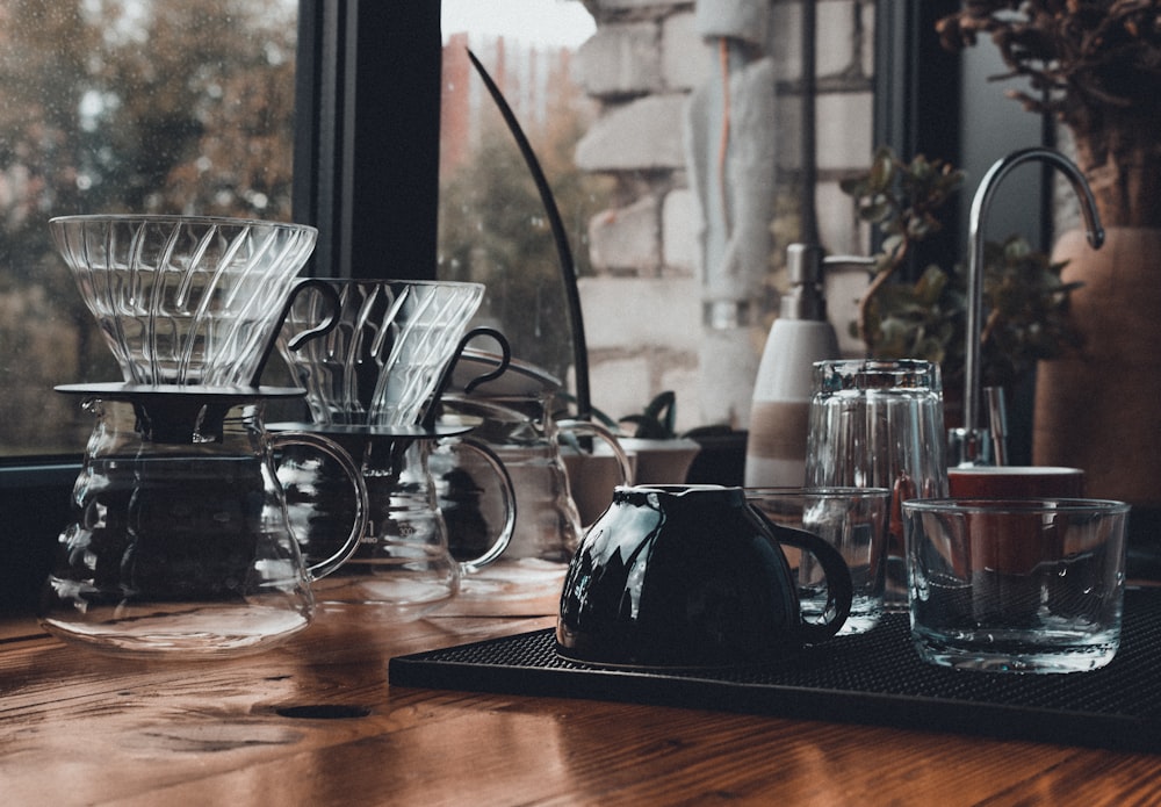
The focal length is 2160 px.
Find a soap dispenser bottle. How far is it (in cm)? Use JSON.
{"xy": [790, 376], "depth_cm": 140.9}
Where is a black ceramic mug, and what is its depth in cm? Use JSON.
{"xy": [691, 583], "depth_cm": 87.5}
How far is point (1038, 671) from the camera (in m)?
0.879
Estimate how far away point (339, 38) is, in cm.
128.8
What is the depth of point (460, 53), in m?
1.452
